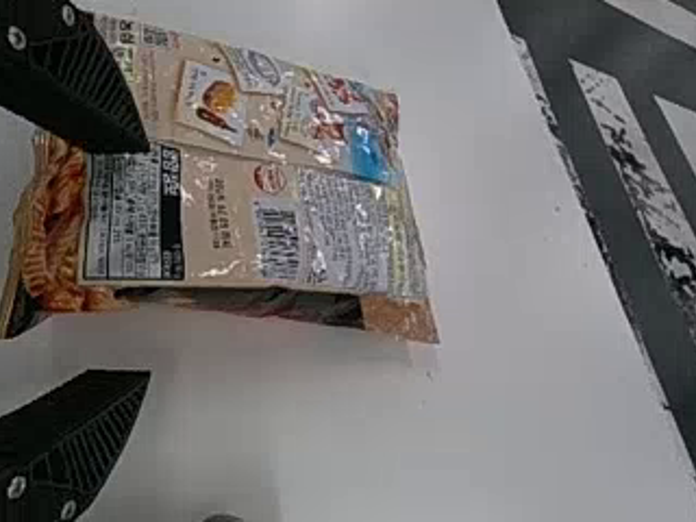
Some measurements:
| snack bag (x, y) | x=225, y=205 |
| point x=364, y=414 → point x=242, y=344 length | 73 mm |
| the can at pixel x=406, y=205 camera depth | can not found |
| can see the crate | false |
